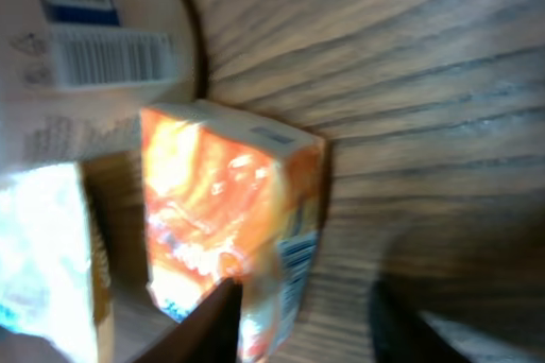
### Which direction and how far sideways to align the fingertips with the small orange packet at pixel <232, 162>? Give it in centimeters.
left by 1.8 cm

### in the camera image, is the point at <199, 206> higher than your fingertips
yes

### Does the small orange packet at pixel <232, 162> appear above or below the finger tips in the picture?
above

